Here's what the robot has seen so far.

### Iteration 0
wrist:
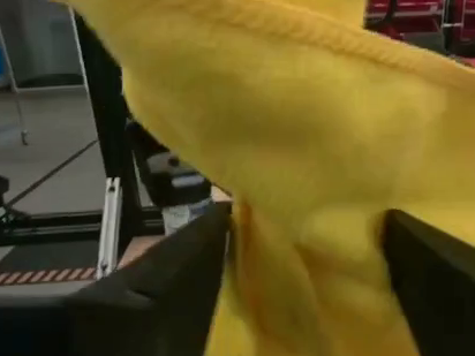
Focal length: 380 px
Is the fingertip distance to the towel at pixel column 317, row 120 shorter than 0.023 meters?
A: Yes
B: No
B

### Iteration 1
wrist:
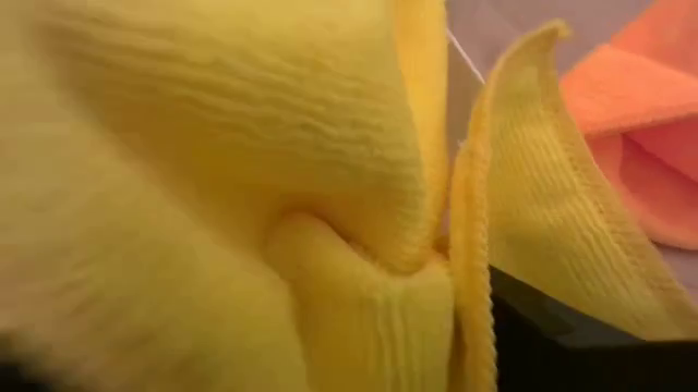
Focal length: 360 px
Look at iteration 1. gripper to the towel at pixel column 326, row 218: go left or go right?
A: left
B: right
A
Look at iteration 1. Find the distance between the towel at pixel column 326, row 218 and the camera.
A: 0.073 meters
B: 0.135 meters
A
